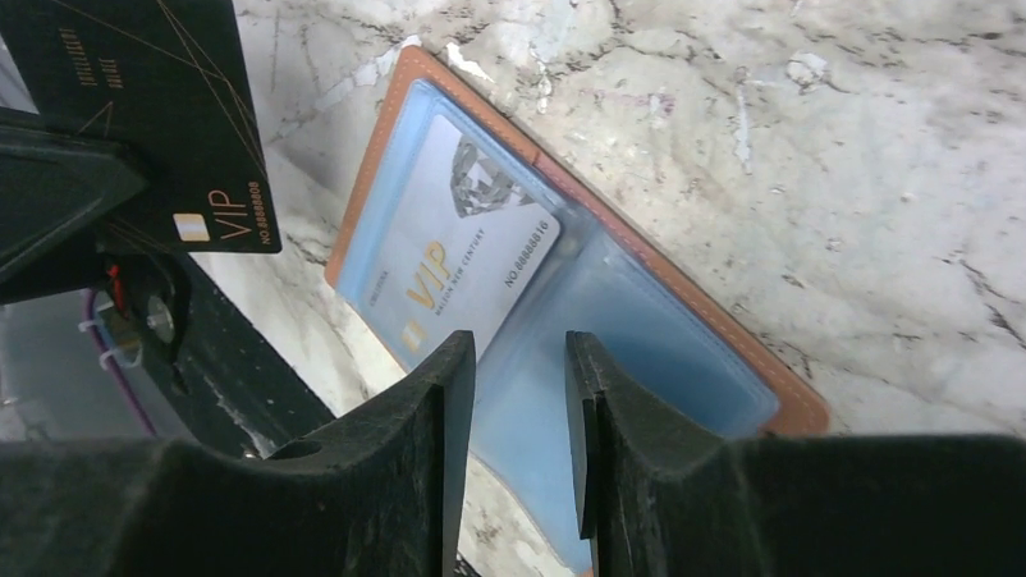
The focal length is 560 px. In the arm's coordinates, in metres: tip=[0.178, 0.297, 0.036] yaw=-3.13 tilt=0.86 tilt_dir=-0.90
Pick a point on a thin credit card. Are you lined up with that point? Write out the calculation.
Thin credit card: at (122, 45)
Where the gripper would land if lowered vertically: (552, 327)
Gap right in the picture ~ -0.087 m
Gap up in the picture ~ 0.077 m
Picture right, in the arm's axes = (cos(yaw), sin(yaw)) = (cos(-3.13), sin(-3.13)) = (-1.000, -0.012)
Picture up, in the arm's axes = (-sin(yaw), cos(yaw)) = (0.012, -1.000)
Move = gap right * picture right + gap up * picture up = -0.087 * (-1.000, -0.012) + 0.077 * (0.012, -1.000) = (0.088, -0.076) m
Goal = tip + move = (0.178, 0.297) + (0.088, -0.076) = (0.266, 0.221) m
Length of the move = sqrt(0.088**2 + (-0.076)**2) = 0.116 m
Lined up (within 0.02 m)? 0.116 >= 0.02, so no
